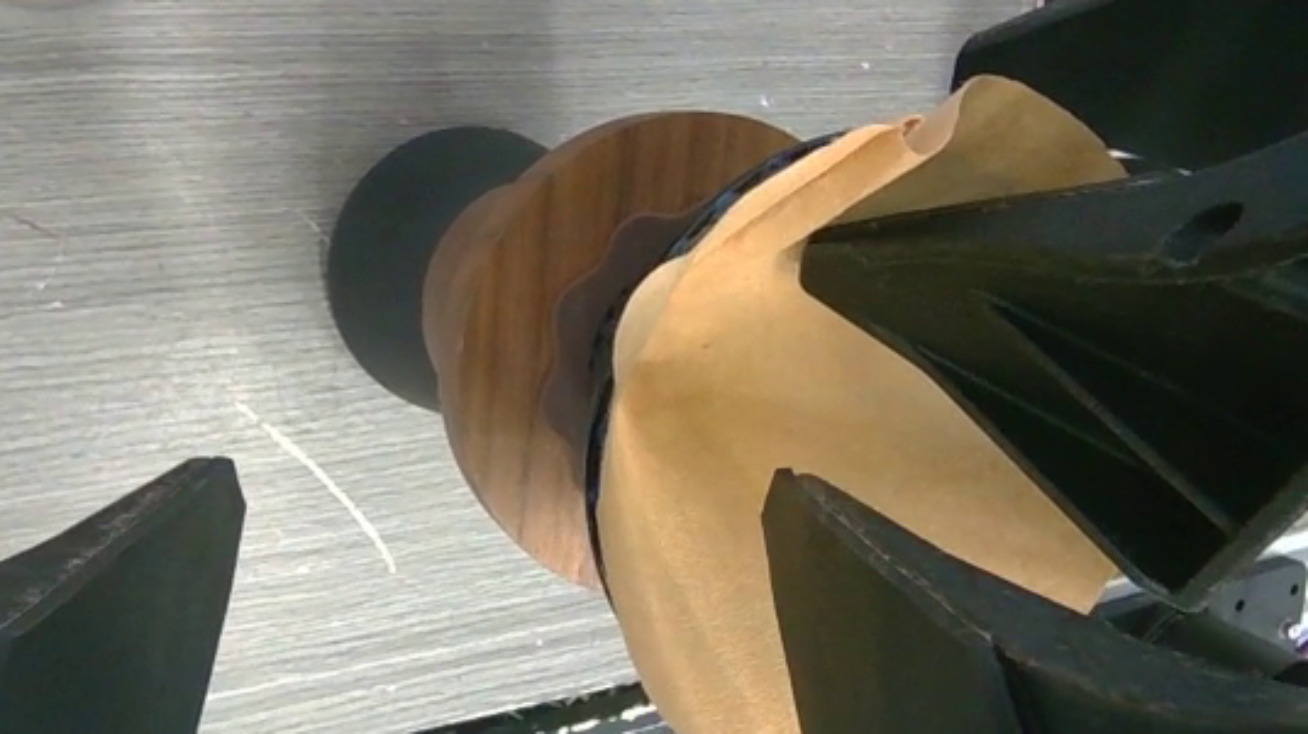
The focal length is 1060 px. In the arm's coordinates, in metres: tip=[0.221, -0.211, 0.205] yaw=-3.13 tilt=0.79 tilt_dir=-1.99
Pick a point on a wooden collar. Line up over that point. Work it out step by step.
Wooden collar: at (528, 325)
Spot straight below the gripper: (261, 327)
Offset right in the picture ~ 0.025 m
Offset up in the picture ~ 0.018 m
Picture right, in the arm's axes = (cos(yaw), sin(yaw)) = (cos(-3.13), sin(-3.13)) = (-1.000, -0.012)
Picture up, in the arm's axes = (-sin(yaw), cos(yaw)) = (0.012, -1.000)
Move = offset right * picture right + offset up * picture up = 0.025 * (-1.000, -0.012) + 0.018 * (0.012, -1.000) = (-0.025, -0.018) m
Goal = tip + move = (0.221, -0.211) + (-0.025, -0.018) = (0.196, -0.229) m
Length of the move = sqrt((-0.025)**2 + (-0.018)**2) = 0.031 m
Lined up already (within 0.02 m)? 0.031 >= 0.02, so no
